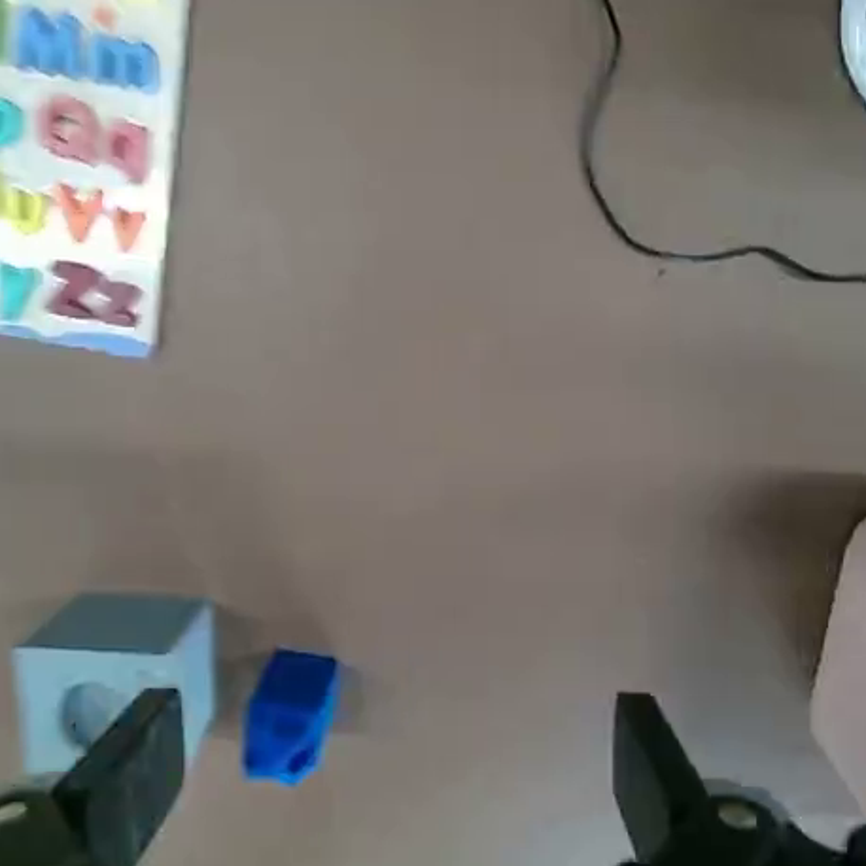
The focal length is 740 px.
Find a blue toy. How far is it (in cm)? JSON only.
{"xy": [288, 713], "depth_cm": 44.4}
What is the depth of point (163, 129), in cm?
43.0
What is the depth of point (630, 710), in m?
0.129
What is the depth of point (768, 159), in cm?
43.5
